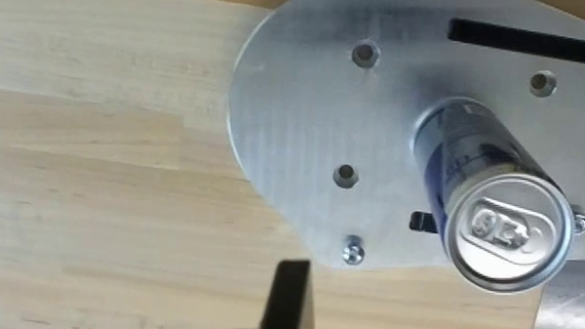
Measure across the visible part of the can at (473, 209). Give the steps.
Physical size ≈ 4.8 cm
Endpoints: (441, 238), (532, 158)
Apparent size = √((532 − 441)² + (238 − 158)²) = 121 px
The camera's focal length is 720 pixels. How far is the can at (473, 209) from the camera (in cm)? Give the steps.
Depth = focal length × physical size ÷ apparent size = 720 × 4.8 ÷ 121 = 28.6 cm
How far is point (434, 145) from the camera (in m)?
0.353
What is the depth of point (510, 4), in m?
0.383
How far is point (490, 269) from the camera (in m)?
0.288
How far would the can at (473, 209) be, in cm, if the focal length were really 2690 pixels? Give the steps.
Depth = focal length × physical size ÷ apparent size = 2690 × 4.8 ÷ 121 = 106.7 cm
